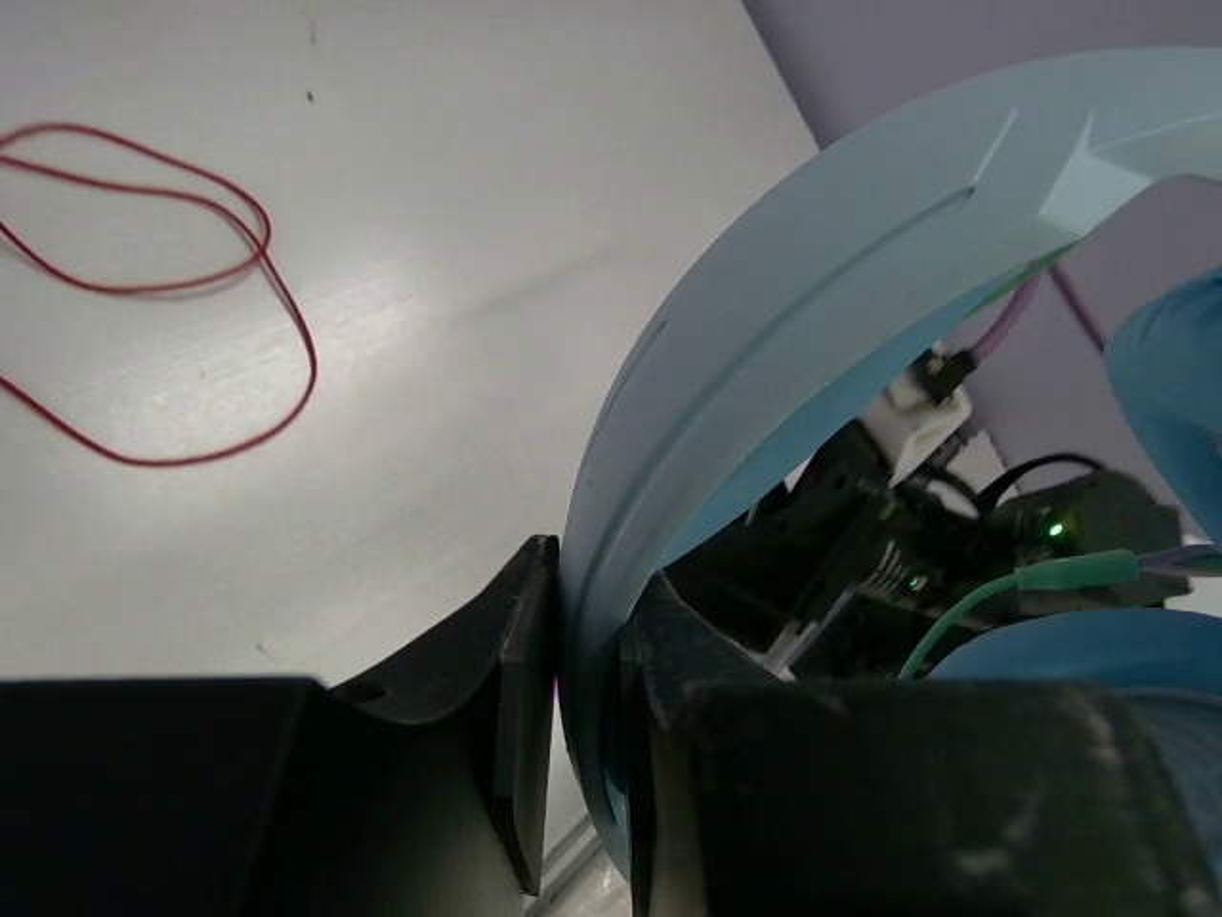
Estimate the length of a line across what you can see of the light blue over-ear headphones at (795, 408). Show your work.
True size ≈ 10.4 cm
Edges: (562, 678), (1105, 51)
Size in the image = √((1105 - 562)² + (678 - 51)²) = 829 px
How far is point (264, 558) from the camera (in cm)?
39.7
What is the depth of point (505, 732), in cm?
7.7
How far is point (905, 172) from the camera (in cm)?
8.8
